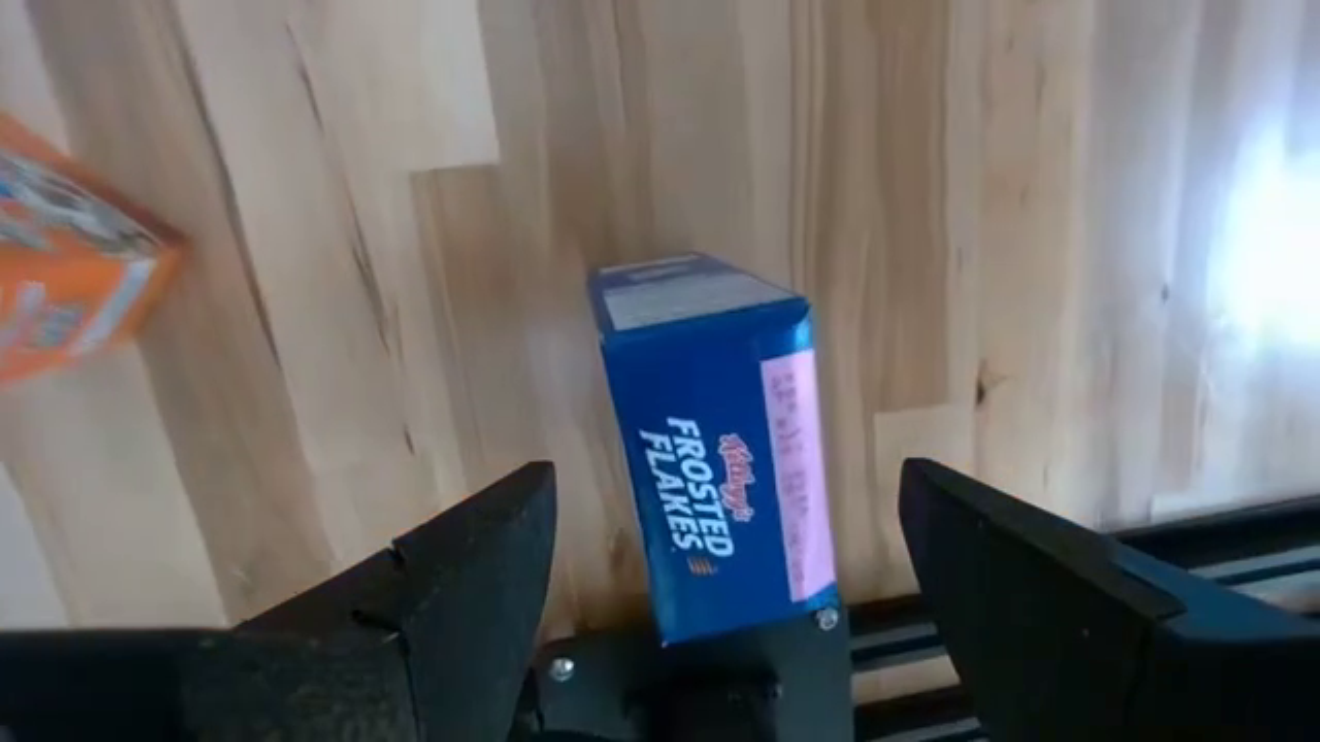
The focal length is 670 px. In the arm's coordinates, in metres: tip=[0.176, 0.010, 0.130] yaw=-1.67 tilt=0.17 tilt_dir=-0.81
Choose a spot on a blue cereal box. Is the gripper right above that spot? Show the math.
Blue cereal box: pixel (708, 353)
Going straight down, the gripper lands at: (713, 438)
Offset right in the picture ≈ -0.001 m
Offset up in the picture ≈ 0.017 m
Picture right, in the arm's axes = (cos(yaw), sin(yaw)) = (cos(-1.67), sin(-1.67)) = (-0.099, -0.995)
Picture up, in the arm's axes = (-sin(yaw), cos(yaw)) = (0.995, -0.099)
Move = offset right × picture right + offset up × picture up = -0.001 × (-0.099, -0.995) + 0.017 × (0.995, -0.099) = (0.017, -0.001) m
Goal = tip + move = (0.176, 0.010) + (0.017, -0.001) = (0.193, 0.009) m
Distance to move = √(0.017² + (-0.001)²) = 0.017 m
Lined up (within 0.02 m)? 0.017 < 0.02, so yes
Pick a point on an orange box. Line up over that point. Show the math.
Orange box: pixel (89, 254)
Going straight down, the gripper lands at: (713, 438)
Offset right in the picture ≈ -0.158 m
Offset up in the picture ≈ 0.033 m
Picture right, in the arm's axes = (cos(yaw), sin(yaw)) = (cos(-1.67), sin(-1.67)) = (-0.099, -0.995)
Picture up, in the arm's axes = (-sin(yaw), cos(yaw)) = (0.995, -0.099)
Move = offset right × picture right + offset up × picture up = -0.158 × (-0.099, -0.995) + 0.033 × (0.995, -0.099) = (0.048, 0.154) m
Goal = tip + move = (0.176, 0.010) + (0.048, 0.154) = (0.224, 0.164) m
Distance to move = √(0.048² + 0.154²) = 0.161 m
Lined up before the move (within 0.02 m)? 0.161 ≥ 0.02, so no
